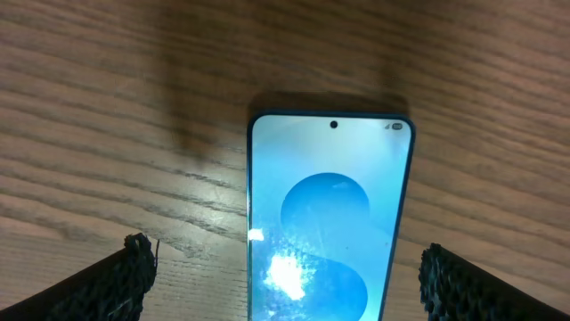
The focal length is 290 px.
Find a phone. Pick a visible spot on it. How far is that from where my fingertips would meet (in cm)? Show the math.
Where the fingertips would meet: pixel (284, 263), depth ≈ 9.5 cm
Phone: pixel (329, 160), depth ≈ 12.9 cm
Forward = object depth − fingertip depth = 12.9 − 9.5 = 3.4 cm
Right of the fingertips ≈ 2.0 cm
Down from the fingertips ≈ -3.4 cm
Total distance = √(forward² + right² + down²) = √(3.4² + 2.0² + (-3.4)²) = 5.2 cm
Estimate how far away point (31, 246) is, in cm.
14.7
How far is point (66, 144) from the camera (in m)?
0.132
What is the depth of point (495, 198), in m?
0.153
